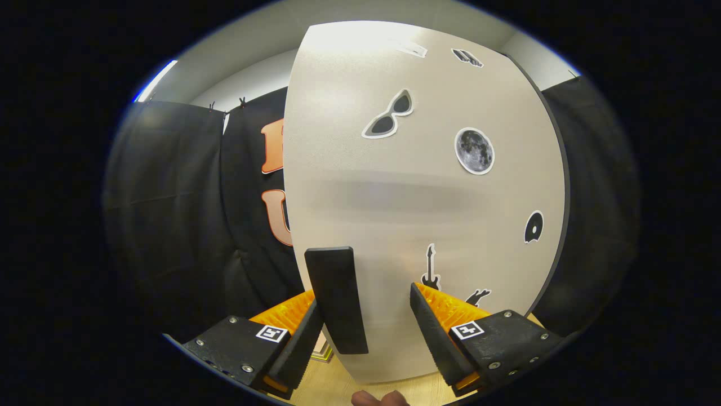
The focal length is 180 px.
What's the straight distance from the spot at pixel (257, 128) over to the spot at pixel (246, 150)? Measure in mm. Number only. 133
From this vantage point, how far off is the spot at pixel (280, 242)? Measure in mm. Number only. 742
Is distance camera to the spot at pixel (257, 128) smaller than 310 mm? No.
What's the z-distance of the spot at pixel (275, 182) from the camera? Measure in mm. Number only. 712
